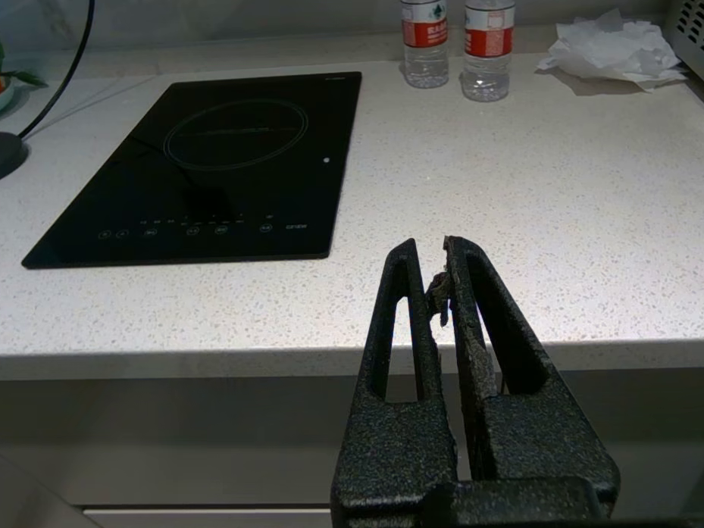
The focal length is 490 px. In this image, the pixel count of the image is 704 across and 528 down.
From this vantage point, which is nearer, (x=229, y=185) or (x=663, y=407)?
(x=663, y=407)

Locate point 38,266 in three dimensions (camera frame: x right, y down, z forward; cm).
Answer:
(-30.8, 0.2, 51.5)

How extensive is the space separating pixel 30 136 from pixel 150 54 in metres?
0.24

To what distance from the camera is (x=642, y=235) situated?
437 millimetres

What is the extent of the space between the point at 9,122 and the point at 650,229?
2.923ft

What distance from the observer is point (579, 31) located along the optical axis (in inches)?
27.97

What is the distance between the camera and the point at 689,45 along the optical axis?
24.56 inches

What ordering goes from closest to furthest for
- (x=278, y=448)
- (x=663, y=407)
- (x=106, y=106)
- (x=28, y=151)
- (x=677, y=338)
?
(x=677, y=338) < (x=663, y=407) < (x=278, y=448) < (x=28, y=151) < (x=106, y=106)

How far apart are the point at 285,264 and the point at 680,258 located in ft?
1.19

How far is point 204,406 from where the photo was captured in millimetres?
498

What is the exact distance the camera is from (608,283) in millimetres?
401

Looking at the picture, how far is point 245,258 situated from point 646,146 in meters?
0.47

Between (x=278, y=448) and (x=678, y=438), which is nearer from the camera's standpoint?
(x=678, y=438)

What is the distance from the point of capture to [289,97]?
0.74m

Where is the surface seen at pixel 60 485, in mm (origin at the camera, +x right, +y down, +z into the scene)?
(-380, 291, 678)

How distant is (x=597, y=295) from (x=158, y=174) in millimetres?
508

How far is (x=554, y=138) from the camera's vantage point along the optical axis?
0.58 m

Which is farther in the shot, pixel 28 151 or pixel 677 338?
pixel 28 151

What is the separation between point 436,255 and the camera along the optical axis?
453mm

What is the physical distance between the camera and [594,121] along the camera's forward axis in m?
0.59

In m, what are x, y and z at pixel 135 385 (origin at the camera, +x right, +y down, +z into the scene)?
(-0.199, 0.113, 0.474)

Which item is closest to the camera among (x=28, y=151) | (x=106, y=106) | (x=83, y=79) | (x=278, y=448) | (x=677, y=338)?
(x=677, y=338)

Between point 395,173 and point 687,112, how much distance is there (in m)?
0.39
